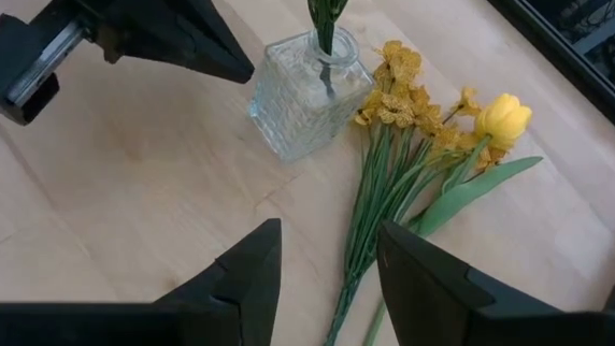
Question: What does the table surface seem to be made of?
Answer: It seems to be made of light-coloured wood, or something with a wood-look finish.

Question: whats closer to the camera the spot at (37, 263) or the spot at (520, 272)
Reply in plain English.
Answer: Closer: the spot at (37, 263)

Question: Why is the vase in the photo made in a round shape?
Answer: The vase isn't round; it has a square, boxy body.

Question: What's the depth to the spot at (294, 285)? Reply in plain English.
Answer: 0.225 m or so.

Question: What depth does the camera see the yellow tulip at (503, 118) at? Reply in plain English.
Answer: 0.286 m or so.

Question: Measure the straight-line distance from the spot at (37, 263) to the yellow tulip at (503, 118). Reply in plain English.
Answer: Around 0.339 m.

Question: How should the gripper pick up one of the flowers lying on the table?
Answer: Gently, by the stem.

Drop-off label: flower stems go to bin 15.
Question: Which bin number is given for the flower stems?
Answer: The flower stems go to bin 15.

